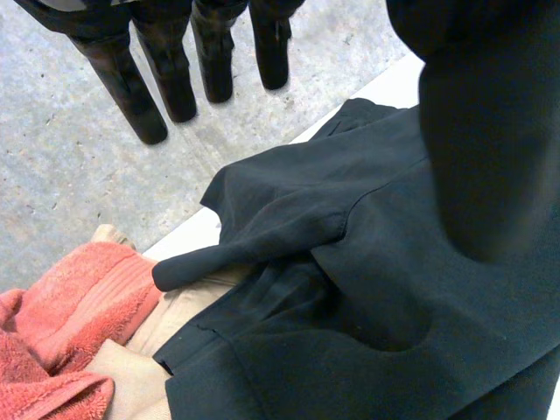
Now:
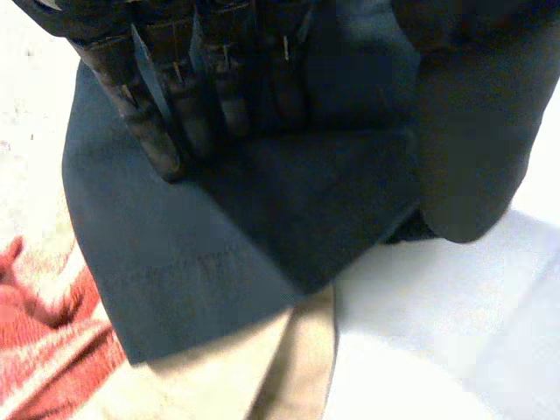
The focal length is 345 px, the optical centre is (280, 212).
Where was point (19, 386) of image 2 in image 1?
[21, 415]
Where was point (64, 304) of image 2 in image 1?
[57, 357]
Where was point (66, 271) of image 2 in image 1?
[65, 328]
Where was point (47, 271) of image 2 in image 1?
[47, 328]
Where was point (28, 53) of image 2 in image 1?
[77, 142]
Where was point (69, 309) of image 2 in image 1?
[60, 363]
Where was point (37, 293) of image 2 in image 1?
[34, 344]
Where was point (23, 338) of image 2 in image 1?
[29, 376]
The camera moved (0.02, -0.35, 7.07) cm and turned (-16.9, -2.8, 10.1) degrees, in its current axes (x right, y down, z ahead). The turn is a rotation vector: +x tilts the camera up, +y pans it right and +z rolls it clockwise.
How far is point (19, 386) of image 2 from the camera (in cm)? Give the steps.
Same point in image 1: (21, 415)
Lens distortion: small
Corrected for the turn = (21, 415) rotated by (16.9, 2.8, -10.1) degrees = (101, 325)
Parallax in x = 101 - 19 = 82 px
Pixels from centre = 101 - 280 = -179 px
Depth = (focal length * move right - pixels from centre * move ahead) / parallax = (345 * 0.02 - (-179) * 7.07) / 82 = (6.9 - (-1265.53)) / 82 = 1272.43 / 82 = 15.5 cm
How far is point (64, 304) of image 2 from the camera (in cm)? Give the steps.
Same point in image 1: (57, 357)
Lens distortion: small
Corrected for the turn = (57, 357) rotated by (16.9, 2.8, -10.1) degrees = (115, 276)
Parallax in x = 115 - 64 = 51 px
Pixels from centre = 115 - 280 = -165 px
Depth = (focal length * move right - pixels from centre * move ahead) / parallax = (345 * 0.02 - (-165) * 7.07) / 51 = (6.9 - (-1166.55)) / 51 = 1173.45 / 51 = 23.0 cm
